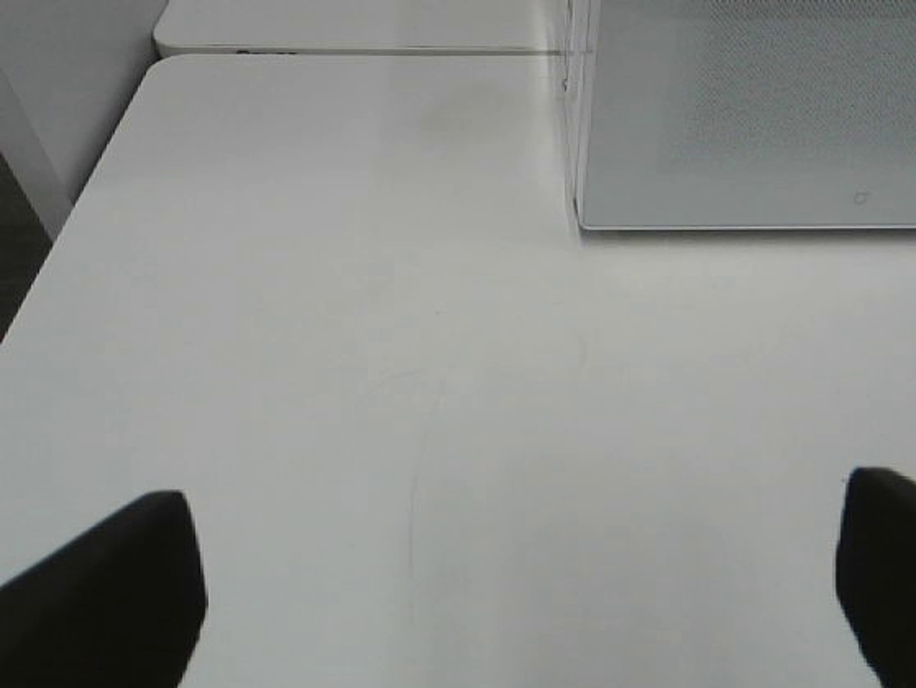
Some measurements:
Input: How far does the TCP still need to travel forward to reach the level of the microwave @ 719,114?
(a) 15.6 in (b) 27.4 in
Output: a
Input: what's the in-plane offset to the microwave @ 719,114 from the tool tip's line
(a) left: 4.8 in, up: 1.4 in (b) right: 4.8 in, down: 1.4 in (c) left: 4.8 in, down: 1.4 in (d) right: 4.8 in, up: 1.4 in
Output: d
